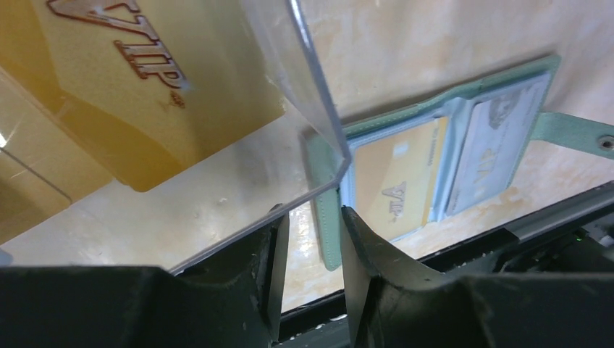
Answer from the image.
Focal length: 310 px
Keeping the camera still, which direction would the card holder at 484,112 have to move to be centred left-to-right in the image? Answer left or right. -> Left
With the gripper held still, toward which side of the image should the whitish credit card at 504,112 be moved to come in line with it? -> Left
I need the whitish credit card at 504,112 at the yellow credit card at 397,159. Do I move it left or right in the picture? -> Left
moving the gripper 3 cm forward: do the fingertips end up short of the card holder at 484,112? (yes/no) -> Yes
